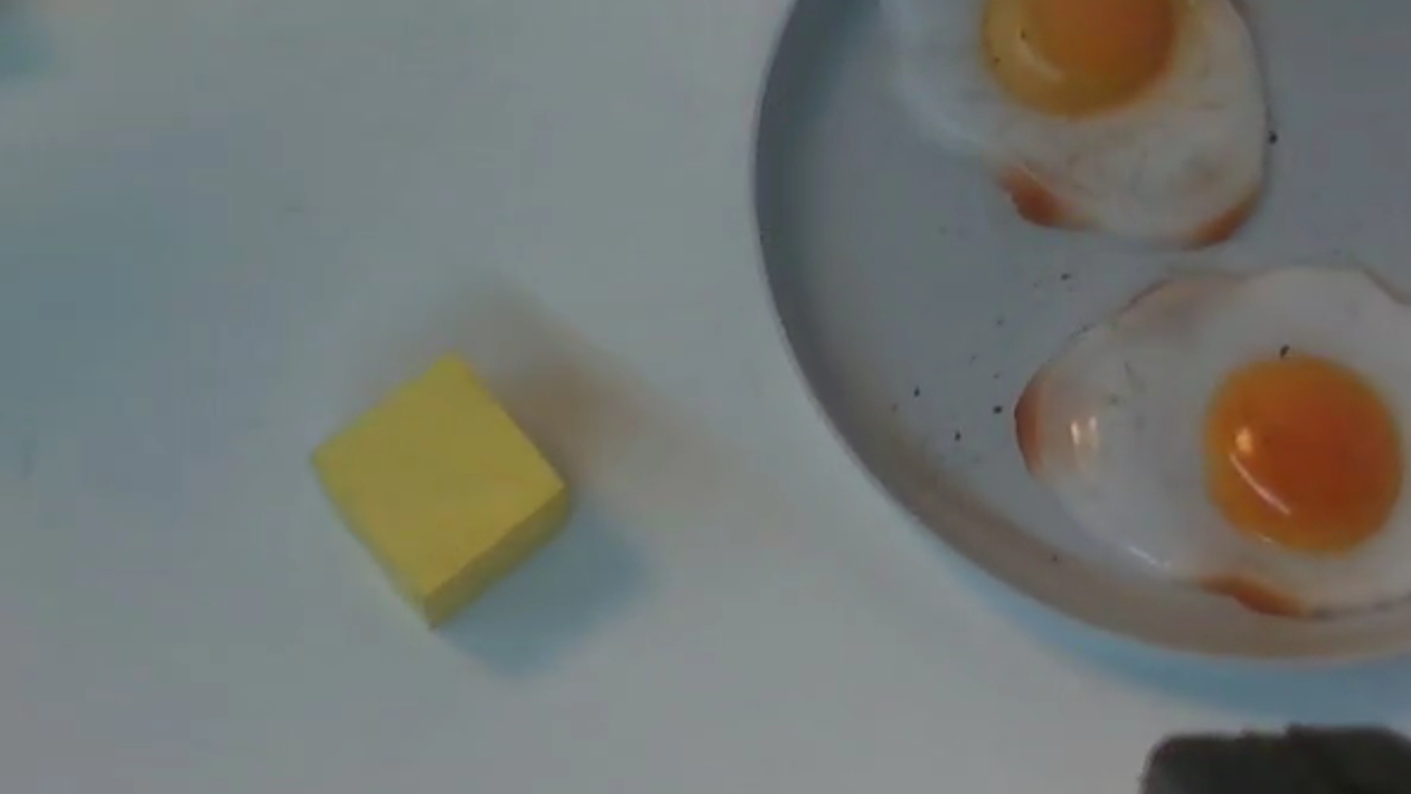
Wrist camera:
**Identify the direction, left or right, in which the yellow cube at 447,490 must move to be horizontally centred in the picture.
[A] left
[B] right**
B

**If the fingers spread to 6.9 cm, is the yellow cube at 447,490 narrow enough for them?
[A] Yes
[B] No**
A

